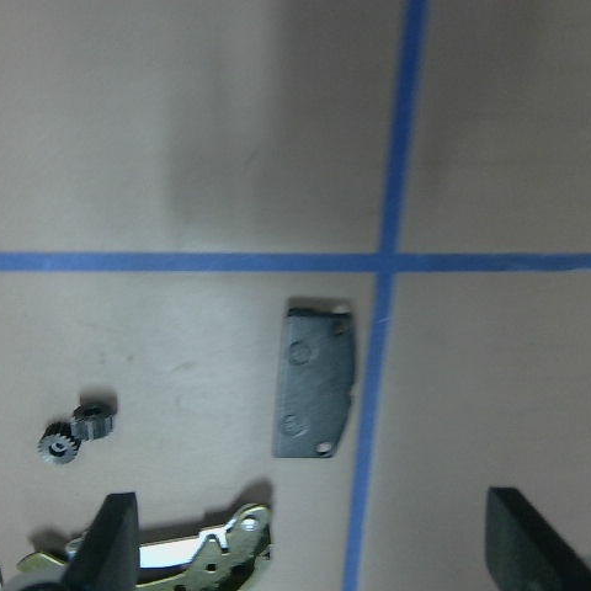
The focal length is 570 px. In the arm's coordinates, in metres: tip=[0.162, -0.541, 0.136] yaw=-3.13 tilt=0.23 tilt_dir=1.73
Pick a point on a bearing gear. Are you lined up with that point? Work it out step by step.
Bearing gear: at (58, 441)
Where the gripper would land: (279, 313)
Gap right in the image ≈ -0.122 m
Gap up in the image ≈ -0.068 m
Image right, in the arm's axes = (cos(yaw), sin(yaw)) = (cos(-3.13), sin(-3.13)) = (-1.000, -0.012)
Image up, in the arm's axes = (-sin(yaw), cos(yaw)) = (0.012, -1.000)
Move = gap right × image right + gap up × image up = -0.122 × (-1.000, -0.012) + (-0.068) × (0.012, -1.000) = (0.121, 0.069) m
Goal = tip + move = (0.162, -0.541) + (0.121, 0.069) = (0.283, -0.472) m
Length of the move = √(0.121² + 0.069²) = 0.139 m
Lined up (within 0.02 m)? 0.139 ≥ 0.02, so no
